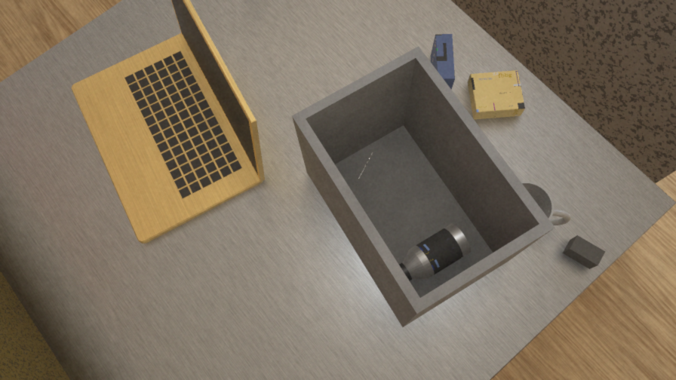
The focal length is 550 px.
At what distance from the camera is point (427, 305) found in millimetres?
642

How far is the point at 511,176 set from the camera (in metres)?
0.69

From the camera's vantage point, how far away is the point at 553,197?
35.61 inches

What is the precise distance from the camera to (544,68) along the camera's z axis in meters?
1.48

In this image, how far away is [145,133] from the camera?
0.95 m

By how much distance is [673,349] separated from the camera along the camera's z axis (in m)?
1.41

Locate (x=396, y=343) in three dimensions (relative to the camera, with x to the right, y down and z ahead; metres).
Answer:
(0.090, 0.236, 0.841)

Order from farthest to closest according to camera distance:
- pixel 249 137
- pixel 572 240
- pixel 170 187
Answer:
pixel 170 187 → pixel 572 240 → pixel 249 137

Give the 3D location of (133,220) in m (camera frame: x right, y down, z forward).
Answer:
(-0.338, 0.051, 0.905)

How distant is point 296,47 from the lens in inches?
39.83

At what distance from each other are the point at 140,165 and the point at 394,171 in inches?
17.09

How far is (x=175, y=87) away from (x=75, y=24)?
104.6 cm

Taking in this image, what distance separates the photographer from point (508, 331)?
0.84 metres

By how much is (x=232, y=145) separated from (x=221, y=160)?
3.2 cm

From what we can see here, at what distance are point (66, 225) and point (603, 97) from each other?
48.83 inches

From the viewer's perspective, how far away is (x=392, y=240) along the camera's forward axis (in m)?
0.89

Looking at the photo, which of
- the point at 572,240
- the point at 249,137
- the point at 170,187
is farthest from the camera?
the point at 170,187

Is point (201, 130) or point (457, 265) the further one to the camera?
point (201, 130)

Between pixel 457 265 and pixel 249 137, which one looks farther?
pixel 457 265

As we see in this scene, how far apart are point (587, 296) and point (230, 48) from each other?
1114 millimetres

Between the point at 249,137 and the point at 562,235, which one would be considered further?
the point at 562,235

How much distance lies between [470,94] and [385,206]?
25.3 centimetres

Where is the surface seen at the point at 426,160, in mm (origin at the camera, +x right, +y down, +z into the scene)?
(151, -49, 929)
